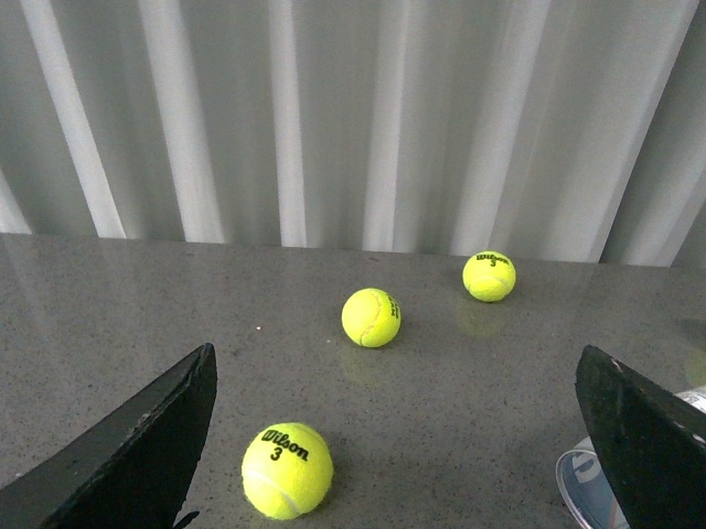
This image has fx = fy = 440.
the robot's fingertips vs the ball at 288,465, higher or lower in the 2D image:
Higher
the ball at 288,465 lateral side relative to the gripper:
Left
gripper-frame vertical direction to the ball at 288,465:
Down
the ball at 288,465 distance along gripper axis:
12.2 centimetres
